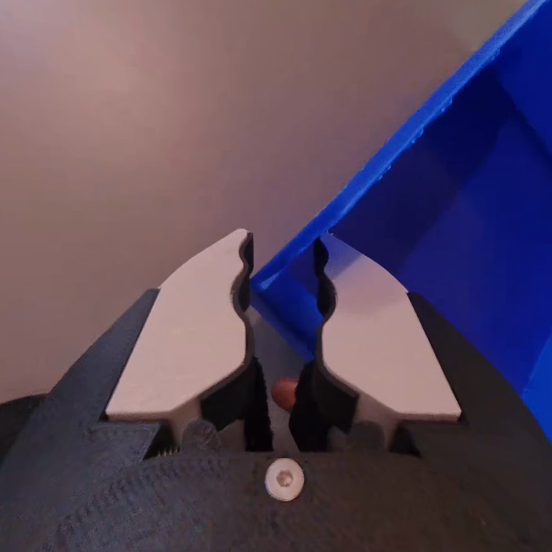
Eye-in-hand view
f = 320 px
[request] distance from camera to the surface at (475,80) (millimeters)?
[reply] 236 millimeters
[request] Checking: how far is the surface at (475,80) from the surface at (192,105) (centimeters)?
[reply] 21.8 centimeters
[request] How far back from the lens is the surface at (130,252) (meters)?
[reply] 0.153 meters
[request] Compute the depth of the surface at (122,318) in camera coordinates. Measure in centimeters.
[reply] 8.6 centimeters
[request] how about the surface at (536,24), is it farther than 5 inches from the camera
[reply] yes
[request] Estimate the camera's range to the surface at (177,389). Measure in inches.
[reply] 2.7 inches
